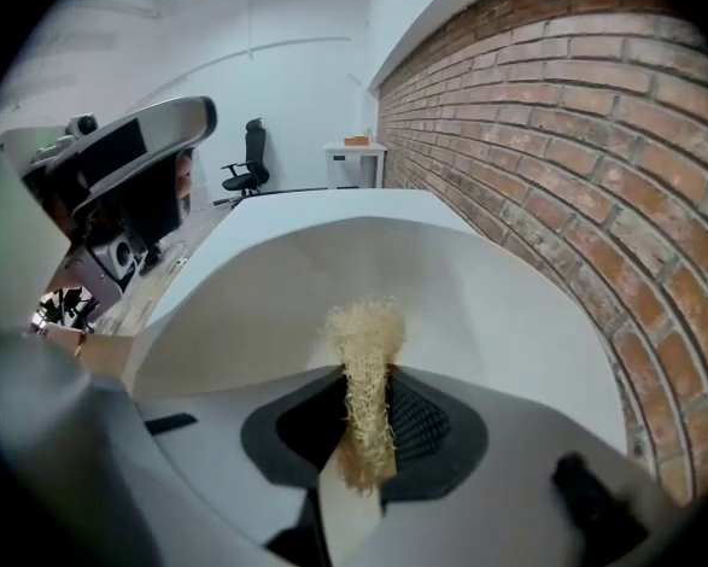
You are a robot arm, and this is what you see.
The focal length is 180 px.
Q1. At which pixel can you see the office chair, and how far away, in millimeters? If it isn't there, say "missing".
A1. 250,162, 1880 millimetres

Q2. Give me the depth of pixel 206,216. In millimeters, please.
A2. 2208

